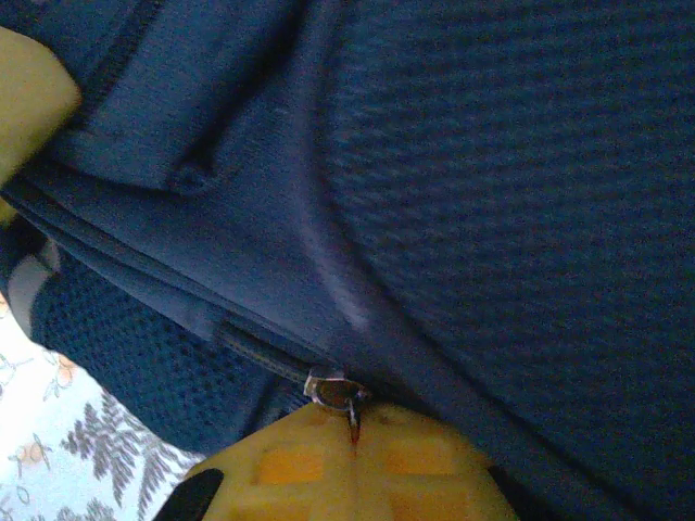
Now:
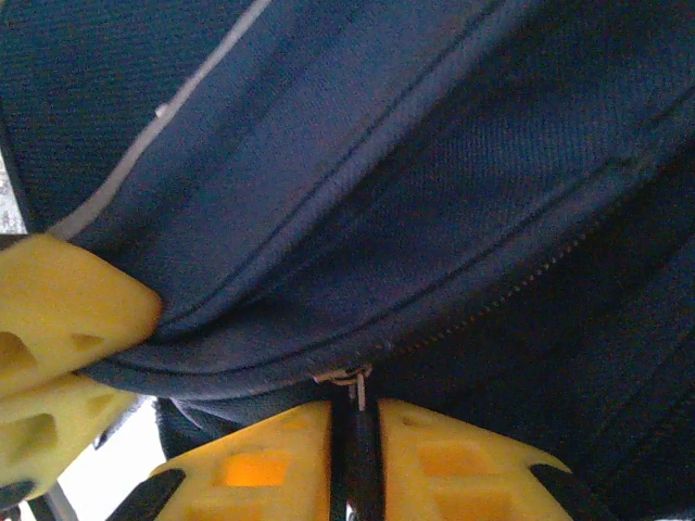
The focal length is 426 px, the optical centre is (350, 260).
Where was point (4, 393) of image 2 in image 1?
out of view
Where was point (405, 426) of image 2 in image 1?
on the gripper
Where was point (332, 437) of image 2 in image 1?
on the gripper
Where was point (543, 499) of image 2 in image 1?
on the gripper
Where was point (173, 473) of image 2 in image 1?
on the gripper
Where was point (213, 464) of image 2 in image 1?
on the gripper
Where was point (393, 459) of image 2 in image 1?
on the gripper
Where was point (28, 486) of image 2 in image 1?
moved
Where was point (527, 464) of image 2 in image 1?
on the gripper
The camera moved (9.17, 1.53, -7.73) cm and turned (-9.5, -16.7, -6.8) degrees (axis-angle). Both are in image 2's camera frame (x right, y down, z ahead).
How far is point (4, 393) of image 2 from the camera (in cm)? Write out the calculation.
Match in image 1: out of view, so can't triangulate
Depth by eye ≈ 8.5 cm
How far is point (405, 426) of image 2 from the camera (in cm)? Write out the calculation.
Match in image 1: it moves with the camera, so can't triangulate
Depth by eye ≈ 7.7 cm
